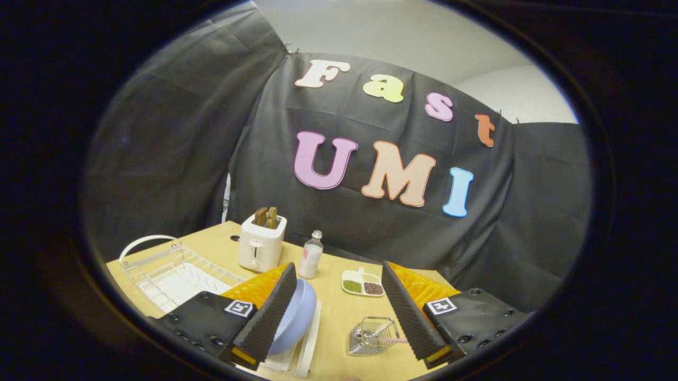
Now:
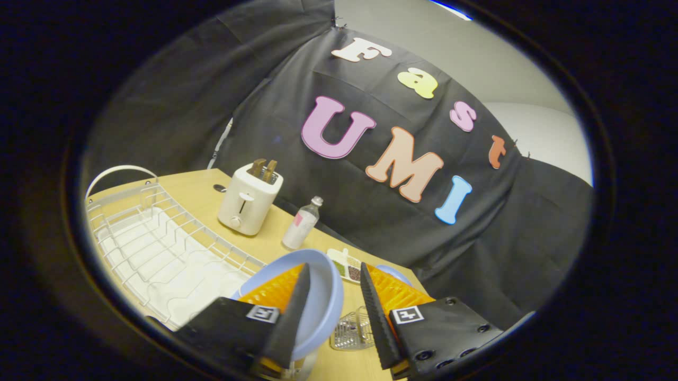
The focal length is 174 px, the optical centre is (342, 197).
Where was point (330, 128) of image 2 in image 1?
[318, 160]
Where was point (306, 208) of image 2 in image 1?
[310, 241]
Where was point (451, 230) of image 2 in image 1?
[466, 221]
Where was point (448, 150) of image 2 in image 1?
[435, 145]
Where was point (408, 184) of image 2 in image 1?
[407, 192]
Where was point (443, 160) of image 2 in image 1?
[434, 157]
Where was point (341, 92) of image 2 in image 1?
[317, 123]
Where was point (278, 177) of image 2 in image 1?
[282, 219]
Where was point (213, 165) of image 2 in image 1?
[226, 217]
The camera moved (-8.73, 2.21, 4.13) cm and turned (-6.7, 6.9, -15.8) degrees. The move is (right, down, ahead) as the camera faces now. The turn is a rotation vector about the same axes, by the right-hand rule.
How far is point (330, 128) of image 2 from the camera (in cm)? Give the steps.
Same point in image 1: (318, 160)
Lens distortion: too large to triangulate
Depth ~ 73.1 cm
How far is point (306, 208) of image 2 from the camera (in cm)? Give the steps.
Same point in image 1: (310, 241)
Lens distortion: too large to triangulate
Depth ~ 44.2 cm
